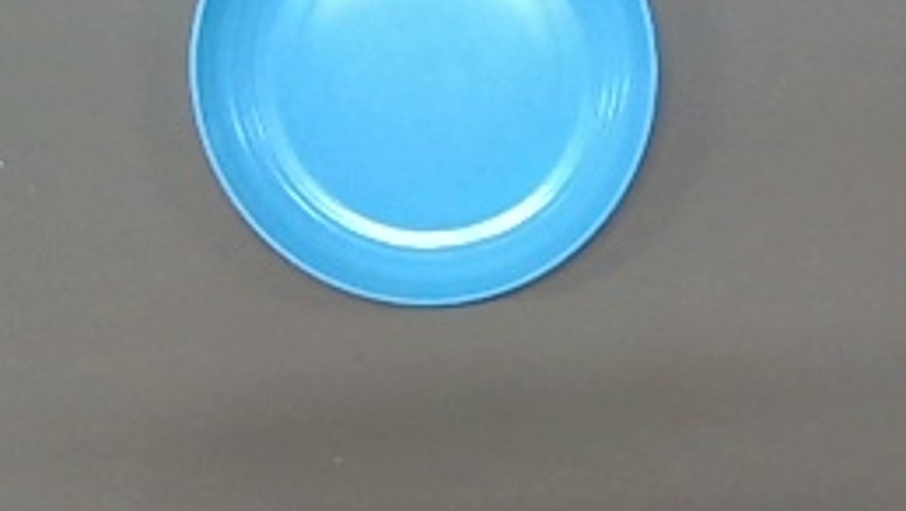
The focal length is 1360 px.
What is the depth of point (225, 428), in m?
0.63
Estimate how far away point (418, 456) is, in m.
0.64
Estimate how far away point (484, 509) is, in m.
0.64
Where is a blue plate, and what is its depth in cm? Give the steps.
Pixel: (421, 29)
Edges: (194, 70), (655, 70)
Apparent span = 655 - 194 = 461 px
Physical span ≈ 19.6 cm
Depth = focal length * physical span / apparent span = 1360 * 19.6 / 461 = 57.8 cm
